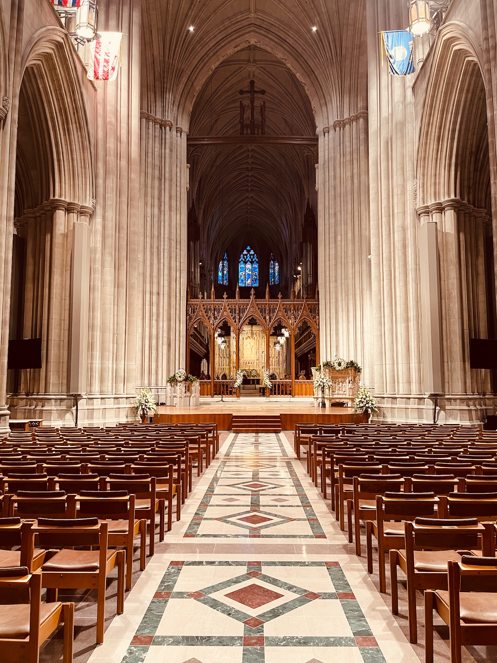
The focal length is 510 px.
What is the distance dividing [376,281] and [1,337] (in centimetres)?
1130

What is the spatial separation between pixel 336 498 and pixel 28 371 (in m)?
11.0

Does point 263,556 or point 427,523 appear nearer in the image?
point 427,523

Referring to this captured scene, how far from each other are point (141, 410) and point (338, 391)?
7.97m

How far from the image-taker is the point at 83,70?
14.9 m

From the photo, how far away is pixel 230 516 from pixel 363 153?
2130 centimetres

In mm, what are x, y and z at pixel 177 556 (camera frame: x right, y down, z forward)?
(-643, 2047, 4660)

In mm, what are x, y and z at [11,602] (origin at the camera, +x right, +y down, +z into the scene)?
(-1056, 1205, 2279)

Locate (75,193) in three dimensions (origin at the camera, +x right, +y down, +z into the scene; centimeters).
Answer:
(-510, -407, 1514)

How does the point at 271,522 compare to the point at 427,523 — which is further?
the point at 271,522

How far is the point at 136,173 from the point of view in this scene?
1739 centimetres

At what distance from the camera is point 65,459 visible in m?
5.97

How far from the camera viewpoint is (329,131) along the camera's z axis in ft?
82.9

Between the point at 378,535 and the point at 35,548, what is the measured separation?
249 cm

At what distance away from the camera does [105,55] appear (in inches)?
557

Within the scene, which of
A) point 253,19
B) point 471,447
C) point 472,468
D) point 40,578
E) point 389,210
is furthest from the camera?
point 253,19

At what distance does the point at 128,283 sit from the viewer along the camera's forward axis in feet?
55.2

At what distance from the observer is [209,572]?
13.9 feet

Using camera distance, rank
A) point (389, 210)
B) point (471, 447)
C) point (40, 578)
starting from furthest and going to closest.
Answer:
point (389, 210)
point (471, 447)
point (40, 578)

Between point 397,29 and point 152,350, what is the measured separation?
15.6 m

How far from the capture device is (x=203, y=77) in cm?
2647

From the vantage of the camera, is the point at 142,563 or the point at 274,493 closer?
the point at 142,563

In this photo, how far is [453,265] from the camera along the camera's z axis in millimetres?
14289
